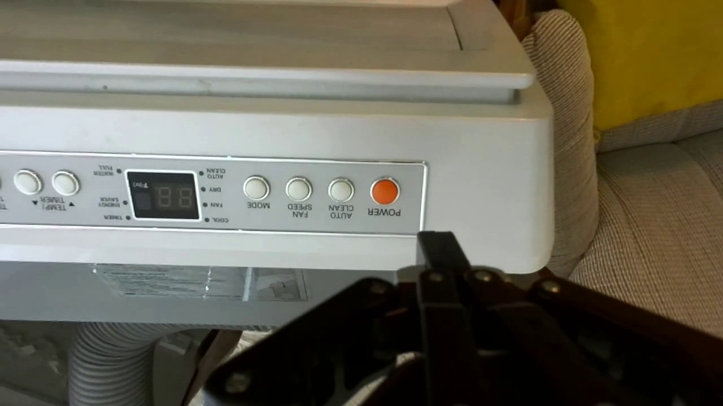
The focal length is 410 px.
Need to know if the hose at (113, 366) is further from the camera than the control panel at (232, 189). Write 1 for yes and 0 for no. 1
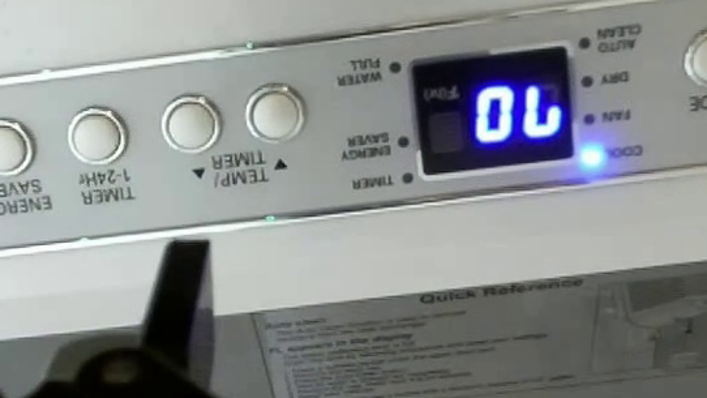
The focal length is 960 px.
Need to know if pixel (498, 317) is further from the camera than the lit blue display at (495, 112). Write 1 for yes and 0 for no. 1
